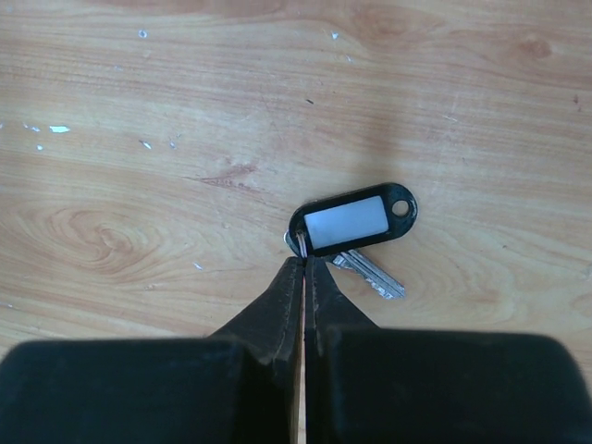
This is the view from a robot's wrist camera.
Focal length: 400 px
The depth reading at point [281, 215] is 0.16 m.
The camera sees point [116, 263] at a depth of 0.18 m.
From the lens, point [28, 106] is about 0.16 m away.
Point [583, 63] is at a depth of 0.12 m.
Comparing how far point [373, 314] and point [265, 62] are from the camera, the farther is point [373, 314].
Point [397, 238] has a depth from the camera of 0.15 m.
